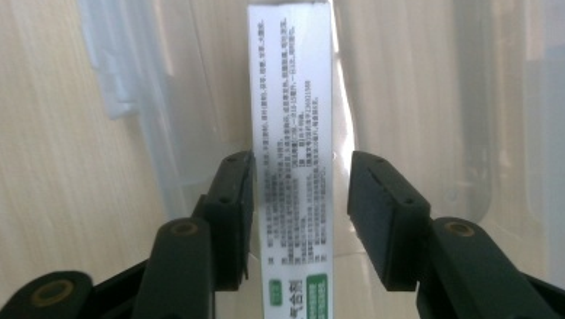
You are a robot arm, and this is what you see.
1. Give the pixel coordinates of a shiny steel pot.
I can't find the shiny steel pot in this picture.
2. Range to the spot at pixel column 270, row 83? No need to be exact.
88mm
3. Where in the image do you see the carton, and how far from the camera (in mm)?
column 292, row 90, 89mm
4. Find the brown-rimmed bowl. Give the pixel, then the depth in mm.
I can't find the brown-rimmed bowl in this picture.
